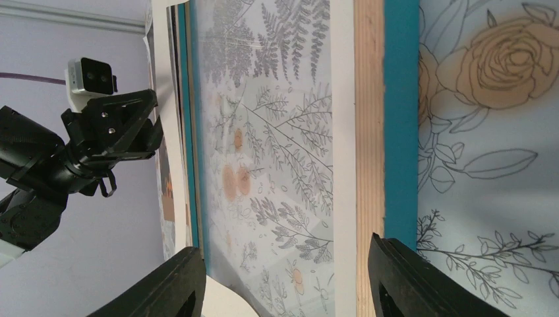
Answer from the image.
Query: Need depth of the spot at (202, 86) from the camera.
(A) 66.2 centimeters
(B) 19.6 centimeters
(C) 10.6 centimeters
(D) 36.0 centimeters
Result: D
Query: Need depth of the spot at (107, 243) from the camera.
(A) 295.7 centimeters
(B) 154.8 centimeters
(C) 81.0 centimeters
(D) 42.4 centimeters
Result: C
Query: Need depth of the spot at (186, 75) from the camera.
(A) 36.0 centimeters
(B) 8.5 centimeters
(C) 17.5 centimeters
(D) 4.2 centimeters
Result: A
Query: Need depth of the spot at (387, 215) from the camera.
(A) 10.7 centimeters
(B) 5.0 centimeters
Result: A
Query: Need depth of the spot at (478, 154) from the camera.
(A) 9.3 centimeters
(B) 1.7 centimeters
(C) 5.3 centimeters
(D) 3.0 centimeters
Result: A
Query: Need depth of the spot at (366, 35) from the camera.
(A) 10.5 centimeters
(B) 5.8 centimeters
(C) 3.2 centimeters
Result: A
